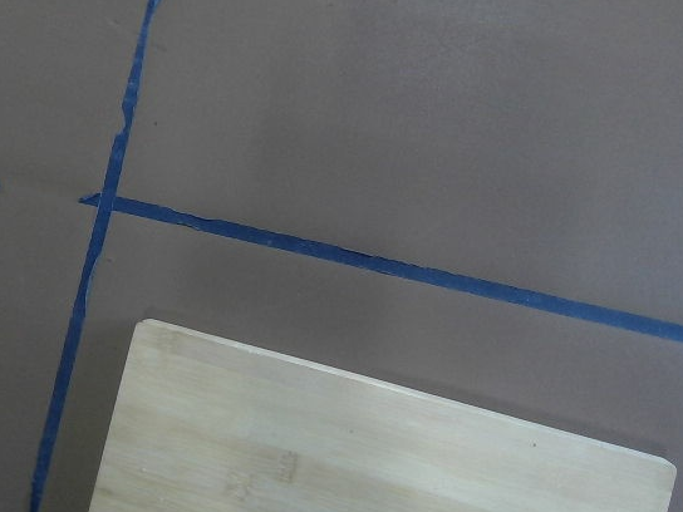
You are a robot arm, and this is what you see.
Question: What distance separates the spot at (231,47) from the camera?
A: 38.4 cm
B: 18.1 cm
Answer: A

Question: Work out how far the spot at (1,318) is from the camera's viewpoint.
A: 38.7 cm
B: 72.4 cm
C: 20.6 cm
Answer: A

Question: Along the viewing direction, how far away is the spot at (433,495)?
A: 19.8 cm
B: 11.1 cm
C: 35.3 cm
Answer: C

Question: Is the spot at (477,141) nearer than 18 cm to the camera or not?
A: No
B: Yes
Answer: A

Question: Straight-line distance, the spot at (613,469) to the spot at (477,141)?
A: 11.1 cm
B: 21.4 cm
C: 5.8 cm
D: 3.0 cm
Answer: B

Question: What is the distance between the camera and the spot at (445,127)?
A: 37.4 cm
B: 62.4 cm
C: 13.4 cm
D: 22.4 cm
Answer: A

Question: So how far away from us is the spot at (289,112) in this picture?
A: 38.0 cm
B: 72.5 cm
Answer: A

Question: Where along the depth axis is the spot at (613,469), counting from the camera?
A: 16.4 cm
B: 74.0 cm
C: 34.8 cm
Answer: C

